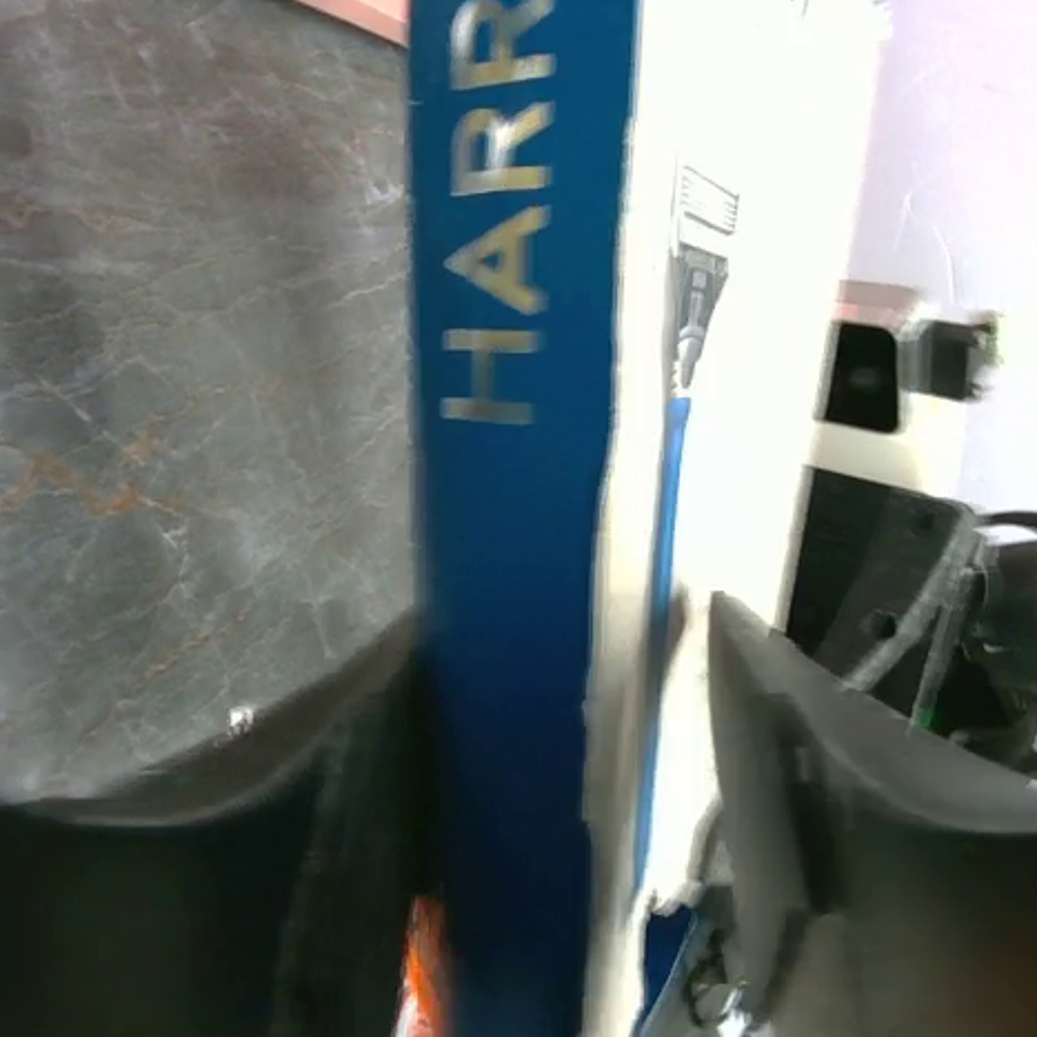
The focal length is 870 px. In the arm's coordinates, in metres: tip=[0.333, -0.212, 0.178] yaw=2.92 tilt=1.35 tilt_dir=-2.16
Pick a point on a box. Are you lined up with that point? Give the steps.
Box: pixel (640, 143)
Going straight down, the gripper lands at: (57, 666)
Offset right in the picture ≈ -0.053 m (measured parallel to the ground, though from here the point appears right of the landing spot)
Offset up in the picture ≈ 0.042 m
Picture right, in the arm's axes = (cos(yaw), sin(yaw)) = (cos(2.92), sin(2.92)) = (-0.976, 0.220)
Picture up, in the arm's axes = (-sin(yaw), cos(yaw)) = (-0.220, -0.976)
Move = offset right × picture right + offset up × picture up = -0.053 × (-0.976, 0.220) + 0.042 × (-0.220, -0.976) = (0.042, -0.053) m
Goal = tip + move = (0.333, -0.212) + (0.042, -0.053) = (0.375, -0.265) m
Length of the move = √(0.042² + (-0.053)²) = 0.068 m
Lined up (within 0.02 m)? 0.068 ≥ 0.02, so no
